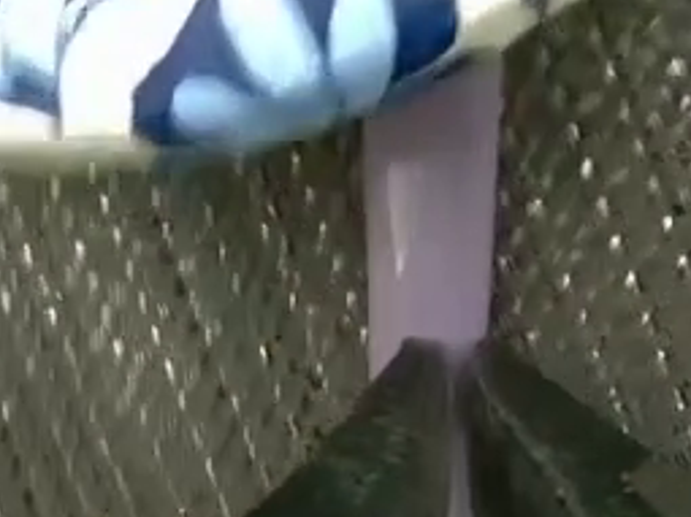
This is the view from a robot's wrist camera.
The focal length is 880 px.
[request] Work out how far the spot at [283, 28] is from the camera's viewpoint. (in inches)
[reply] 2.8 in
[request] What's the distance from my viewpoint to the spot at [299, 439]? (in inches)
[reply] 4.8 in
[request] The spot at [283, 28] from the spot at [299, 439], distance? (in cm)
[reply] 6.8 cm
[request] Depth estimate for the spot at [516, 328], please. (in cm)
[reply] 11.4 cm
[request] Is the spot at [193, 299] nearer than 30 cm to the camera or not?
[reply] Yes
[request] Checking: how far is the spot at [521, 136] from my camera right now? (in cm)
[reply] 11.1 cm
